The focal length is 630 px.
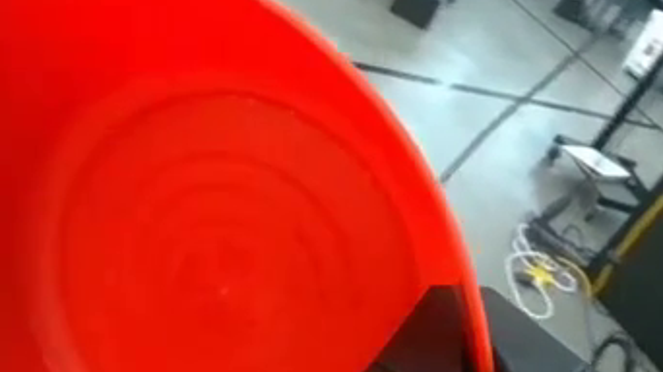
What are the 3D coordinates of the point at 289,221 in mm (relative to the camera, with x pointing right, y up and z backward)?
(-8, -7, -130)

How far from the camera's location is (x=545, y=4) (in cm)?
560.4

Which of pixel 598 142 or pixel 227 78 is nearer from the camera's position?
pixel 227 78

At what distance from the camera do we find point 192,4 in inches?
4.13

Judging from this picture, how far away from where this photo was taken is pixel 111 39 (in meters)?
0.12

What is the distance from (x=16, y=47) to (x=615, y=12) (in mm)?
5897

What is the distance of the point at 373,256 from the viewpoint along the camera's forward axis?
0.12 meters

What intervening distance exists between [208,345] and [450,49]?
4.03 meters

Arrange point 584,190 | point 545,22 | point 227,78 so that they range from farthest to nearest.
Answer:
point 545,22 > point 584,190 > point 227,78

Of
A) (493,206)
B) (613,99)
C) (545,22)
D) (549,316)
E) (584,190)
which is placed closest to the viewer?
(549,316)

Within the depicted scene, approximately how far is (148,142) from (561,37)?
222.40 inches

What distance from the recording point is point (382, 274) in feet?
0.40

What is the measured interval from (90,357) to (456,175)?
2.65 metres

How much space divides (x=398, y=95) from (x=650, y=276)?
148.8 centimetres

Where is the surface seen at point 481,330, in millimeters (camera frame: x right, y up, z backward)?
(20, -19, -80)

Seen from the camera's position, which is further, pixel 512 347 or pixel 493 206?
pixel 493 206

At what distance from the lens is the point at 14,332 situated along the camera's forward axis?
13.7cm

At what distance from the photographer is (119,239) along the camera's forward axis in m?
0.14

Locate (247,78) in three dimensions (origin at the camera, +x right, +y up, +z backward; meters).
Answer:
(-0.015, 0.020, -0.120)

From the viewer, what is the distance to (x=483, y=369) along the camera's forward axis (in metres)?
0.08

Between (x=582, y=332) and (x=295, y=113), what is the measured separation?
227.3cm

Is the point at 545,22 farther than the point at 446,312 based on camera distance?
Yes

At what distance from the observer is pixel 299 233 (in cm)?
13.0
